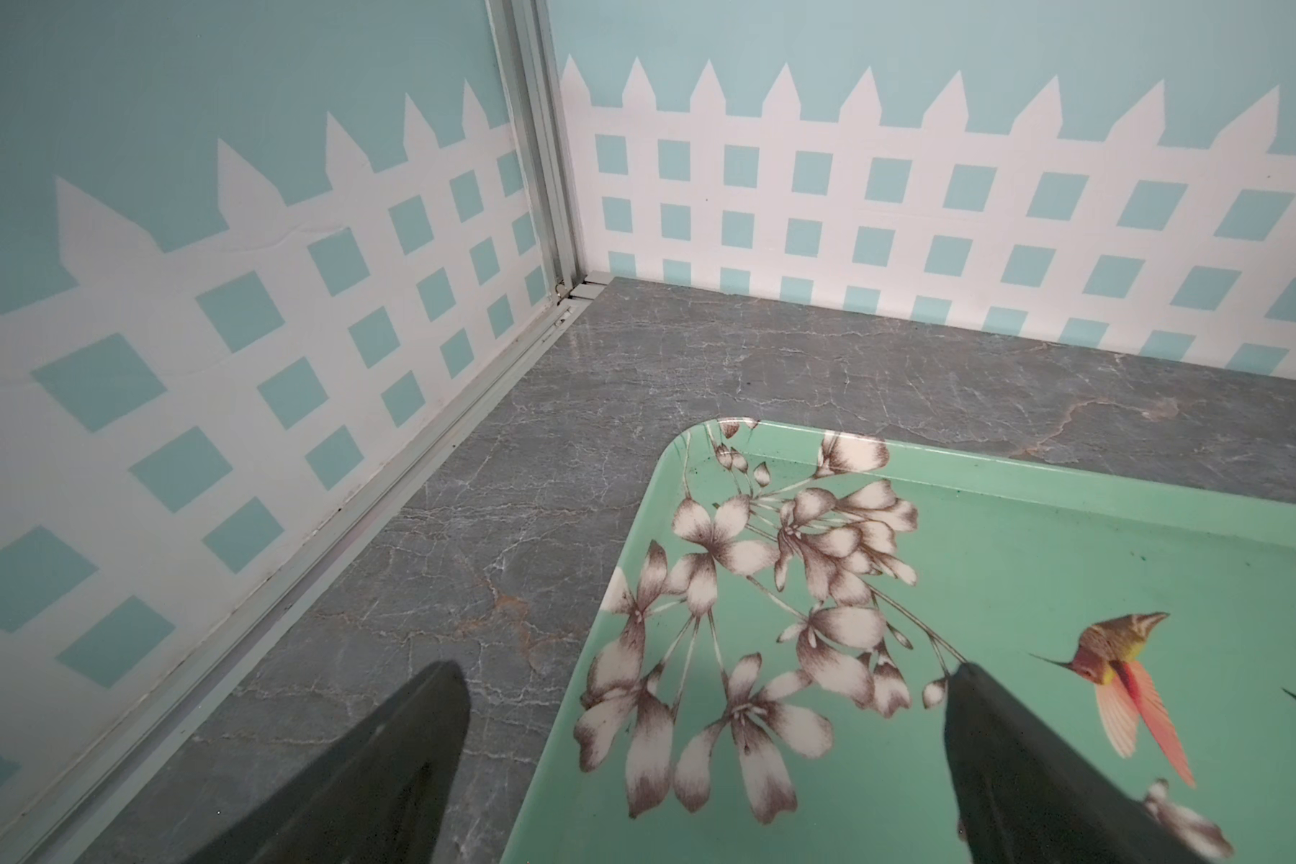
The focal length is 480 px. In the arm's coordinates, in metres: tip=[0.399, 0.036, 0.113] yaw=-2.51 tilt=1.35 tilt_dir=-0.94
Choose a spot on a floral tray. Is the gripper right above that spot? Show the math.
Floral tray: at (1047, 560)
Where the gripper would land: (694, 839)
Offset right in the picture ≈ 0.170 m
Offset up in the picture ≈ 0.096 m
Picture right, in the arm's axes = (cos(yaw), sin(yaw)) = (cos(-2.51), sin(-2.51)) = (-0.807, -0.590)
Picture up, in the arm's axes = (-sin(yaw), cos(yaw)) = (0.590, -0.807)
Move = offset right × picture right + offset up × picture up = 0.170 × (-0.807, -0.590) + 0.096 × (0.590, -0.807) = (-0.081, -0.178) m
Target = tip + move = (0.399, 0.036) + (-0.081, -0.178) = (0.318, -0.142) m
Length of the move = √((-0.081)² + (-0.178)²) = 0.196 m
Lined up (within 0.02 m)? 0.196 ≥ 0.02, so no
